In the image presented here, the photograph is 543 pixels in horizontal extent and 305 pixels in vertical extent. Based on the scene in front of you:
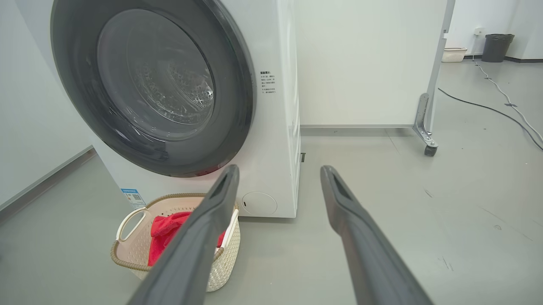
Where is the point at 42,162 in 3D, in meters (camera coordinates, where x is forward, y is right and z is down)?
(0.892, -1.031, 0.051)

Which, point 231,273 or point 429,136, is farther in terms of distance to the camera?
point 429,136

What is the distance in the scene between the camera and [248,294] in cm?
46.2

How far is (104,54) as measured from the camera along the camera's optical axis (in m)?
0.438

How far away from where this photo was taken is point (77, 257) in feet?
1.948

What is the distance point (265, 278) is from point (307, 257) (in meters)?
0.115

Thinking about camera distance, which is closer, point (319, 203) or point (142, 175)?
point (142, 175)

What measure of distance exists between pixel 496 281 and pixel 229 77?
707mm

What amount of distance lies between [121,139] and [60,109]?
0.826 meters

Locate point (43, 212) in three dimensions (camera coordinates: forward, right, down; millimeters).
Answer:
(789, -912, 245)

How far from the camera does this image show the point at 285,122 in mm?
442

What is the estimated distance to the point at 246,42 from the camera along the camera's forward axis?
36.9cm

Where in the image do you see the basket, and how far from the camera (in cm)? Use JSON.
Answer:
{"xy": [131, 250], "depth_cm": 47.8}

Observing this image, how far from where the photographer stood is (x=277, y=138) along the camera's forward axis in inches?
18.30

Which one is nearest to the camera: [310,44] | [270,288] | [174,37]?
[174,37]

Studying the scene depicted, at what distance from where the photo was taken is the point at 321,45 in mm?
825

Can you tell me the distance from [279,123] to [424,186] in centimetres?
59.3

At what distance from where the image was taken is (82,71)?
17.33 inches
